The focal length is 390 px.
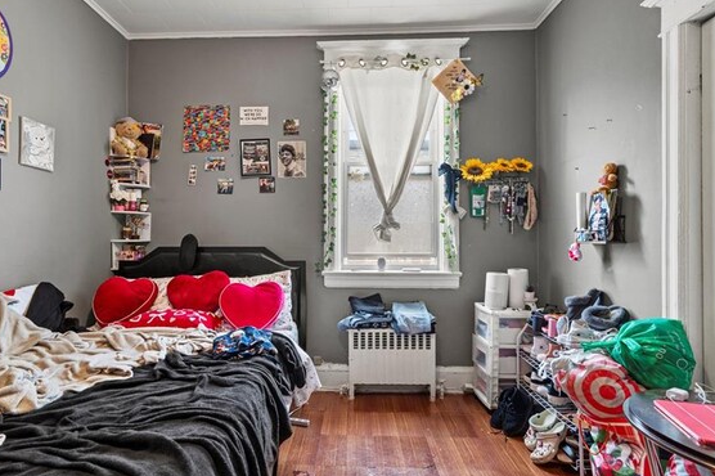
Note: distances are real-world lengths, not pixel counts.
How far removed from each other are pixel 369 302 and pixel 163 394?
1.83m

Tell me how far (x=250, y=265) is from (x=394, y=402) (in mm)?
1512

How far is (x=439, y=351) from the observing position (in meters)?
3.15

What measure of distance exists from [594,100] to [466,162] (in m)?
0.95

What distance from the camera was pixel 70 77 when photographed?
8.22ft

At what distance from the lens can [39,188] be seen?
226cm

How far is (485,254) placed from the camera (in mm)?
3159

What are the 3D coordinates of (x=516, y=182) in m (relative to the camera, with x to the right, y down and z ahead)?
(1.24, -0.44, 3.13)

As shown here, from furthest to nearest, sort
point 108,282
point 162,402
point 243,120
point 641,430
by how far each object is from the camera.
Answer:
point 243,120 > point 108,282 > point 162,402 > point 641,430

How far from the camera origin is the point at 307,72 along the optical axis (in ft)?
10.3

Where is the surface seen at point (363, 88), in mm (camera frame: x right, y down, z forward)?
(40, -1209, 3144)

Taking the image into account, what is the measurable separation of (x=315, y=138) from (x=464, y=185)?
4.14 ft

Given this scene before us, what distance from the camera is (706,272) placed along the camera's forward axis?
5.64 ft

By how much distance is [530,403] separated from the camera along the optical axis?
8.19ft

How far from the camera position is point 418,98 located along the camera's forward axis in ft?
10.3

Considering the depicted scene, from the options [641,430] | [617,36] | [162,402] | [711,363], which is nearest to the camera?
[641,430]

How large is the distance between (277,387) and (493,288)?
5.68 feet

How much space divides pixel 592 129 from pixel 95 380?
2.91 metres

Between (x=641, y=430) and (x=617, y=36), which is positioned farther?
(x=617, y=36)

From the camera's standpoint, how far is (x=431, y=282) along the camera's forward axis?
123 inches

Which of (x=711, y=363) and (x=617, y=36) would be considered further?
(x=617, y=36)

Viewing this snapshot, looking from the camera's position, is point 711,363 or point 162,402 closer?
point 162,402

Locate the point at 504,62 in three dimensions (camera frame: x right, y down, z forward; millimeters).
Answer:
(1162, -1395, 3160)
